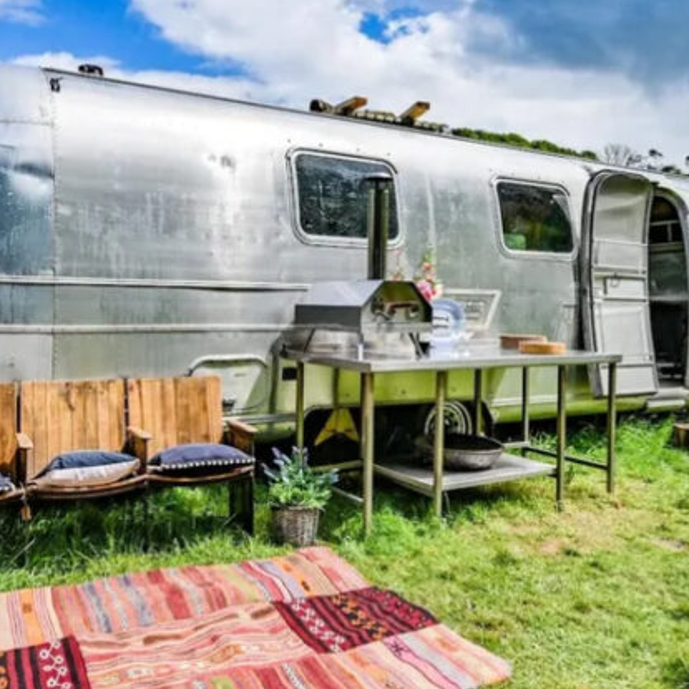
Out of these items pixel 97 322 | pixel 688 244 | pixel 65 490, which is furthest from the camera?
pixel 688 244

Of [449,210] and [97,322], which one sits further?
[449,210]

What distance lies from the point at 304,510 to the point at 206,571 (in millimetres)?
722

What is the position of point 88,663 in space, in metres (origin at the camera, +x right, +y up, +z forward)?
(-1.02, -1.28, 3.51)

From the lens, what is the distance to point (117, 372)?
17.1 feet

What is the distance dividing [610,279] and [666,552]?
2.98m

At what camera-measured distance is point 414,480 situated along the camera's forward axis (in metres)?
5.60

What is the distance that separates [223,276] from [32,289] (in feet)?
3.80

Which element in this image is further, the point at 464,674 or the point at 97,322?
the point at 97,322

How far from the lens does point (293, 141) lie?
5805 millimetres

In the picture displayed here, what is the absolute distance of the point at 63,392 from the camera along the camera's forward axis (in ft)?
16.2

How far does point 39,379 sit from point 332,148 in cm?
253

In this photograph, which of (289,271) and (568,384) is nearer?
(289,271)

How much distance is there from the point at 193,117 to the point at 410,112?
1983 millimetres

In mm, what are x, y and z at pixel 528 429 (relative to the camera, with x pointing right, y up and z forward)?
(1649, -754, 7378)

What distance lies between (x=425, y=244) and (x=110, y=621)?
3572 millimetres

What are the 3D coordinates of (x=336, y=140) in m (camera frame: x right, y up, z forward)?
(-0.06, 1.50, 6.01)

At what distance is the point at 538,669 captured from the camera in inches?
140

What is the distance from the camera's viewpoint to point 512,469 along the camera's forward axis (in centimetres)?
598

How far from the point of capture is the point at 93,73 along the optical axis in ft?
17.9

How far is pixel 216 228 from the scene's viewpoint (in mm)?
5466

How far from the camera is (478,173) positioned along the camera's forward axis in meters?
6.71

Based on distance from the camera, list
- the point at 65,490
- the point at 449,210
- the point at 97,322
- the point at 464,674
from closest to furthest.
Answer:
the point at 464,674 < the point at 65,490 < the point at 97,322 < the point at 449,210
